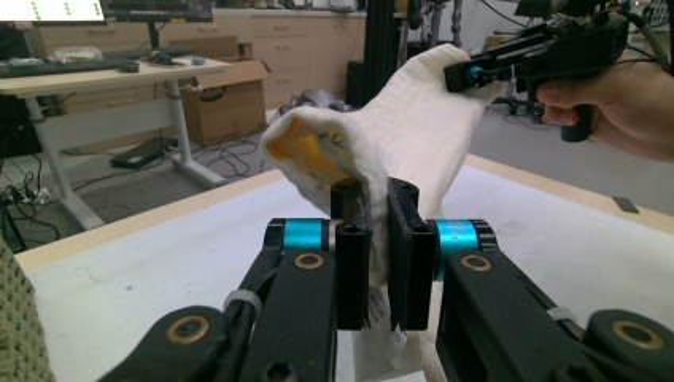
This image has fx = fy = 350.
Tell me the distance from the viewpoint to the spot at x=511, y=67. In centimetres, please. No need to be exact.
approx. 28 centimetres
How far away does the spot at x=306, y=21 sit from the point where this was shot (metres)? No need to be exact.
approx. 3.00 metres
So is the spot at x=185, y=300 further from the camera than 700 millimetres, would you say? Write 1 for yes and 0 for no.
0
